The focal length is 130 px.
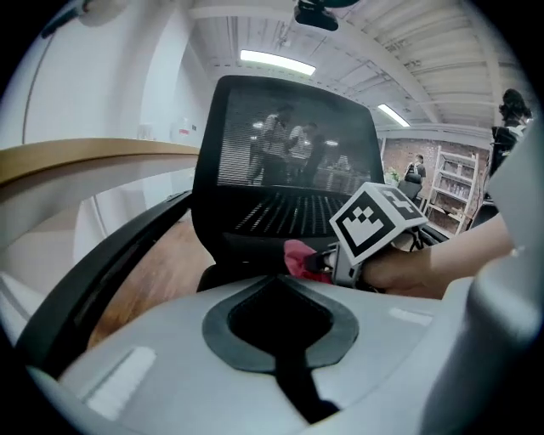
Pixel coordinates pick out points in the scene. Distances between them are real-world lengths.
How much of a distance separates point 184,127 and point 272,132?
6.338 feet

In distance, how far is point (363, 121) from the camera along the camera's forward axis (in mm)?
295

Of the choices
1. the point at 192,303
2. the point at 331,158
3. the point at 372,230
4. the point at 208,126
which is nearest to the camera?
the point at 192,303

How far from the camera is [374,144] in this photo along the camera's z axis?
0.29 meters

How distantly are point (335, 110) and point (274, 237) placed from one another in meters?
0.40

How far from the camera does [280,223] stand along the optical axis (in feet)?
0.97

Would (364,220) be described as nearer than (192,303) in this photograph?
No

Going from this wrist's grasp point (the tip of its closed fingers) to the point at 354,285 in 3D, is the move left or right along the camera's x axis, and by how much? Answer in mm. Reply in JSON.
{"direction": "right", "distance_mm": 79}

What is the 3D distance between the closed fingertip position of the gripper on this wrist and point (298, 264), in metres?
0.16

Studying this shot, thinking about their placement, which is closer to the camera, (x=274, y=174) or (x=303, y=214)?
(x=274, y=174)

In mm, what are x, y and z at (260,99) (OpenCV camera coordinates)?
(-29, -287, 253)

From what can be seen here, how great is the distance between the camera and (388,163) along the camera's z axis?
10.102 feet

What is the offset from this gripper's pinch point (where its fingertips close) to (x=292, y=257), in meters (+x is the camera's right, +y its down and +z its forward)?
(0.036, 0.035, 0.155)

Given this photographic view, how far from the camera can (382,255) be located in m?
0.11

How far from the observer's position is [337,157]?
290mm

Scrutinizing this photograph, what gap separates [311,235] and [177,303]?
1.018 feet

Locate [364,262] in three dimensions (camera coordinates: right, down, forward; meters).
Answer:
(0.098, 0.050, 0.116)

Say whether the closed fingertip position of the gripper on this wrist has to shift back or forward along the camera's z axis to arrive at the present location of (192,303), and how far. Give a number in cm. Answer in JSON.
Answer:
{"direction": "back", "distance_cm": 4.9}

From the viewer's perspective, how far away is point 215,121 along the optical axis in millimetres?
230

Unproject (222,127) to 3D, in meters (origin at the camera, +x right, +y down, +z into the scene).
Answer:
(-0.107, -0.188, 0.234)

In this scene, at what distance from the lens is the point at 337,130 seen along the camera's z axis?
286 mm

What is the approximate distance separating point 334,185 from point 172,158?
1.447ft

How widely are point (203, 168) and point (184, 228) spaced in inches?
53.04

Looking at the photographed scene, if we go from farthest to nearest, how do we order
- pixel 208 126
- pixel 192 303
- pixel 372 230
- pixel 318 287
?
pixel 208 126
pixel 372 230
pixel 318 287
pixel 192 303

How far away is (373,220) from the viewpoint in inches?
4.13

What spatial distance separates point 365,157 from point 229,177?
355mm

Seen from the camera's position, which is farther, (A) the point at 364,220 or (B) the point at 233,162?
(B) the point at 233,162
